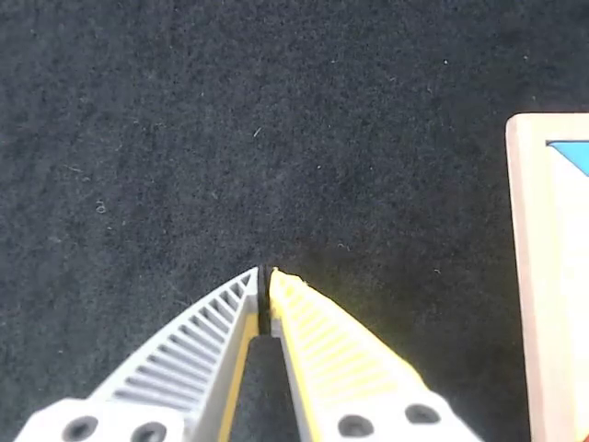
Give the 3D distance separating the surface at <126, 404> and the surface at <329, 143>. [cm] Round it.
11
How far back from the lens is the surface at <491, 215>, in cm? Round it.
15
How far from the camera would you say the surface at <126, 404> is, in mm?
75
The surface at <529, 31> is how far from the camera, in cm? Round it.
16
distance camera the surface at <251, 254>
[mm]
151
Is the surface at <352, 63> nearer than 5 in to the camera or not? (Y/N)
N.
